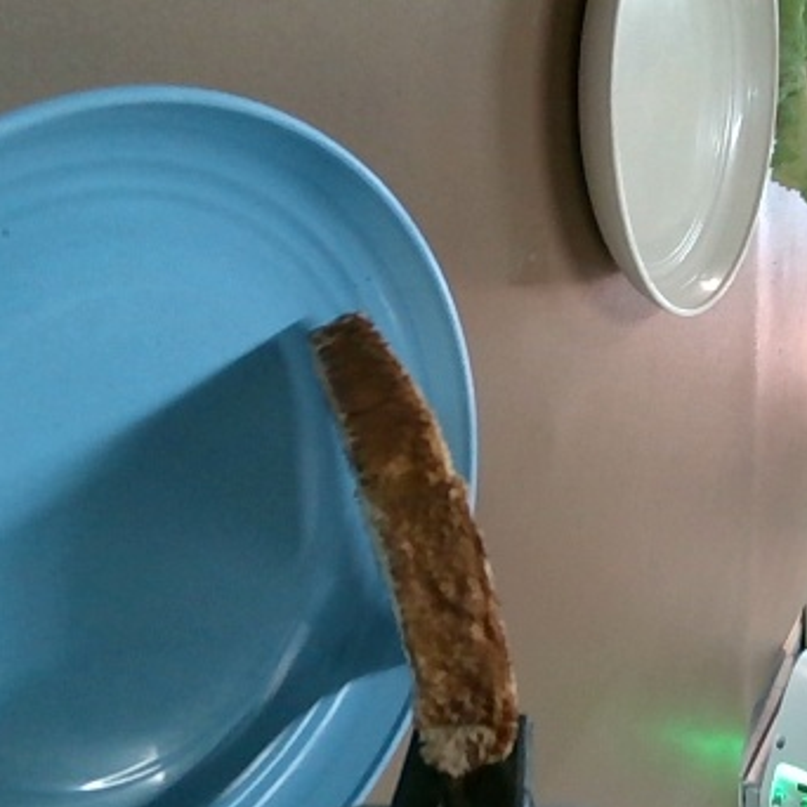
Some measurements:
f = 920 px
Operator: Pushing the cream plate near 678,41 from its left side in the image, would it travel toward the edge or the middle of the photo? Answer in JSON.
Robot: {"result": "the edge"}
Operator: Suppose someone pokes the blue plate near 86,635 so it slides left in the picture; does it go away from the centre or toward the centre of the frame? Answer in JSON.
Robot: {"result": "away from the centre"}
